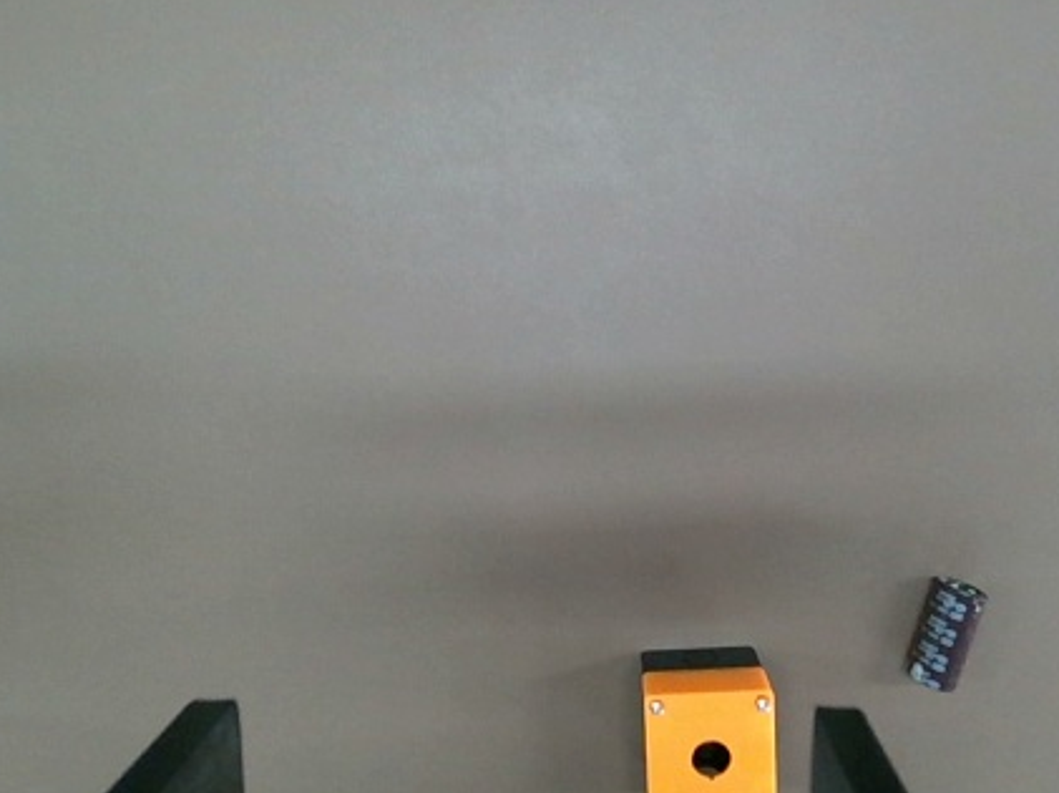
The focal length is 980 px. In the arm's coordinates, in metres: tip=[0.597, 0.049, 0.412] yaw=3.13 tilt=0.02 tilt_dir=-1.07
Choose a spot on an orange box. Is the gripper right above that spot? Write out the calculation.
Orange box: at (708, 698)
Going straight down, the gripper lands at: (583, 410)
Gap right in the image ~ 0.069 m
Gap up in the image ~ -0.156 m
Image right, in the arm's axes = (cos(yaw), sin(yaw)) = (cos(3.13), sin(3.13)) = (-1.000, 0.012)
Image up, in the arm's axes = (-sin(yaw), cos(yaw)) = (-0.012, -1.000)
Move = gap right * image right + gap up * image up = 0.069 * (-1.000, 0.012) + (-0.156) * (-0.012, -1.000) = (-0.067, 0.157) m
Target = tip + move = (0.597, 0.049) + (-0.067, 0.157) = (0.530, 0.206) m
Length of the move = sqrt((-0.067)**2 + 0.157**2) = 0.171 m
Lined up (within 0.02 m)? 0.171 >= 0.02, so no
